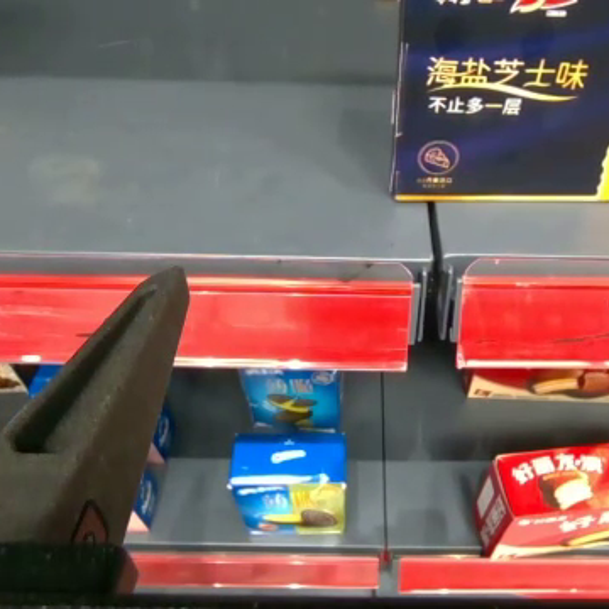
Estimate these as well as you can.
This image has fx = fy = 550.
Question: Judging by the image, how wide do you think the dark blue cracker box at x=286, y=476 is (m)?
Answer: 0.095 metres.

Question: Please tell me the depth of the dark blue cracker box at x=286, y=476 as seen from the camera. [m]
Answer: 0.452 metres.

